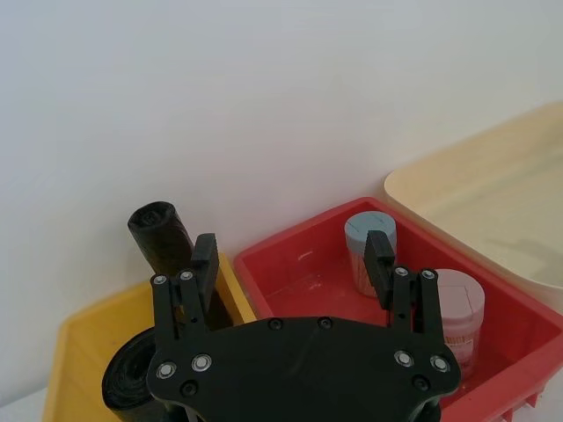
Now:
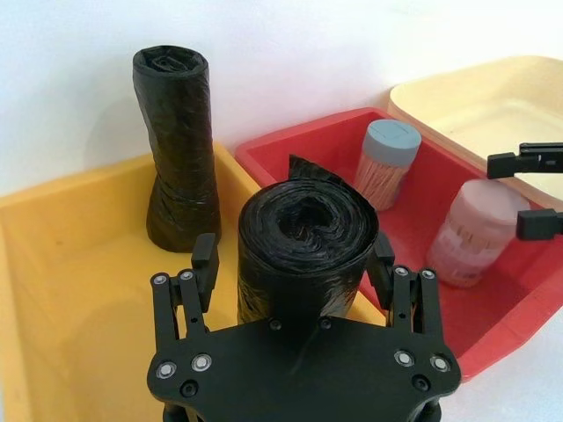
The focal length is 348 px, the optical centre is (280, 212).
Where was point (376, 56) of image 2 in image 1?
[361, 151]
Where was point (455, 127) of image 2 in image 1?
[494, 187]
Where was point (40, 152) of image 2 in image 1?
[92, 282]
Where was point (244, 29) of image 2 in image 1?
[221, 170]
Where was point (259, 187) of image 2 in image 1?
[243, 292]
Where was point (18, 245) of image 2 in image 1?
[81, 349]
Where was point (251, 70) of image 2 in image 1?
[235, 196]
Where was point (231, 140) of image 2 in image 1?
[234, 249]
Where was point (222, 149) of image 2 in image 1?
[225, 259]
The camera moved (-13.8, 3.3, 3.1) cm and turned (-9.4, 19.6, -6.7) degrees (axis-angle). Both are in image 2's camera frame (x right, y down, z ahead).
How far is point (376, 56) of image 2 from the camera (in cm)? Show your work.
Match in image 1: (361, 151)
Lens distortion: small
Corrected for the turn = (361, 151) rotated by (9.4, -19.6, 6.7) degrees = (251, 95)
Disparity in x = 251 - 376 = -125 px
Pixels from centre = 251 - 280 = -29 px
Depth = (focal length * move right - pixels from centre * move ahead) / disparity = (348 * (-13.8) - (-29) * 3.1) / (-125) = (-4802.4 - (-89.9)) / (-125) = -4712.5 / (-125) = 37.7 cm
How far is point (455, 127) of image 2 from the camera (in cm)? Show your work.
Match in image 1: (494, 187)
Lens distortion: small
Corrected for the turn = (494, 187) rotated by (9.4, -19.6, 6.7) degrees = (361, 151)
Disparity in x = 361 - 455 = -94 px
Pixels from centre = 361 - 280 = 81 px
Depth = (focal length * move right - pixels from centre * move ahead) / disparity = (348 * (-13.8) - 81 * 3.1) / (-94) = (-4802.4 - 251.1) / (-94) = -5053.5 / (-94) = 53.8 cm
